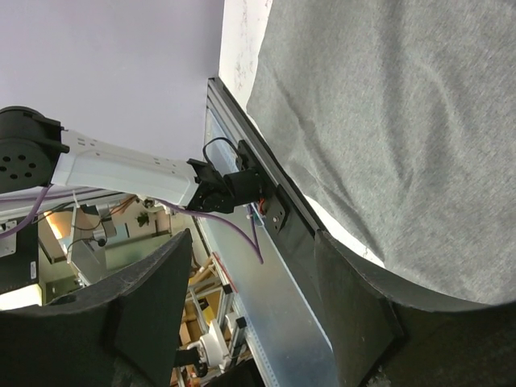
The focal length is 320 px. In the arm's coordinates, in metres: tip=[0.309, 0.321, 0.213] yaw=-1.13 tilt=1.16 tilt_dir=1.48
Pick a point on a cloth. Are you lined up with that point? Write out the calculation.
Cloth: pixel (382, 102)
Going straight down, the gripper lands at: (492, 174)
Offset right in the picture ≈ -0.112 m
Offset up in the picture ≈ 0.042 m
Picture right, in the arm's axes = (cos(yaw), sin(yaw)) = (cos(-1.13), sin(-1.13)) = (0.427, -0.904)
Picture up, in the arm's axes = (-sin(yaw), cos(yaw)) = (0.904, 0.427)
Move = offset right × picture right + offset up × picture up = -0.112 × (0.427, -0.904) + 0.042 × (0.904, 0.427) = (-0.010, 0.119) m
Target = tip + move = (0.309, 0.321) + (-0.010, 0.119) = (0.299, 0.440) m
Length of the move = √((-0.010)² + 0.119²) = 0.119 m
Lined up (within 0.02 m)? 0.119 ≥ 0.02, so no
